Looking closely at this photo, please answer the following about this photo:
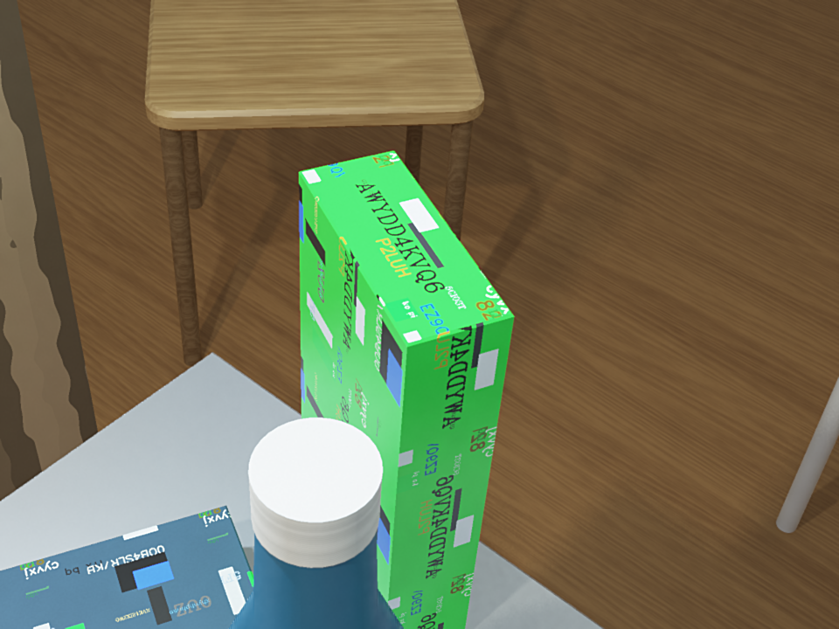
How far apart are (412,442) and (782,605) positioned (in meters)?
1.319

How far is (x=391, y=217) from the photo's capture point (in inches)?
16.08

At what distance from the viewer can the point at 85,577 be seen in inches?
18.89

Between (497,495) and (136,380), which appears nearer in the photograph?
(497,495)

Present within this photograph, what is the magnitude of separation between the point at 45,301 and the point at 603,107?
184.3 centimetres

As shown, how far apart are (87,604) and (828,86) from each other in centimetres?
234.5

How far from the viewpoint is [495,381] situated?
1.299 ft

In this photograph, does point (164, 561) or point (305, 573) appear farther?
point (164, 561)

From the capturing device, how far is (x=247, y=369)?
183.1 cm

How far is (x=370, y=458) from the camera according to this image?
0.901ft

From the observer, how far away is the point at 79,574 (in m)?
0.481

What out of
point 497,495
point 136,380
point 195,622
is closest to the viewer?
point 195,622

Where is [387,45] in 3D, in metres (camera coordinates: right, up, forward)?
(-0.044, 0.369, 1.656)

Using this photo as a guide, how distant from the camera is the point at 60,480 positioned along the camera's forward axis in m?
0.552

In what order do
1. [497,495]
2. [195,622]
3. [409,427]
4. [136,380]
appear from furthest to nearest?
1. [136,380]
2. [497,495]
3. [195,622]
4. [409,427]

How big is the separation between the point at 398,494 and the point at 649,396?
1471 mm

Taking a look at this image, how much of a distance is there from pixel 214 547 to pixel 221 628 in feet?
0.126

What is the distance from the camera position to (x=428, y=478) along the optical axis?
0.417 m

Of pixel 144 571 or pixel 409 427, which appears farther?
pixel 144 571

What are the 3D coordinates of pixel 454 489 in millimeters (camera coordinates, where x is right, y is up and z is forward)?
(12, -62, 428)

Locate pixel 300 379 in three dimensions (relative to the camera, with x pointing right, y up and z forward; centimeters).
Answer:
(-18.0, -9.8, 182.2)

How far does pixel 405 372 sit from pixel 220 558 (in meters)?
0.162

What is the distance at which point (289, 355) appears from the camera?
73.14 inches
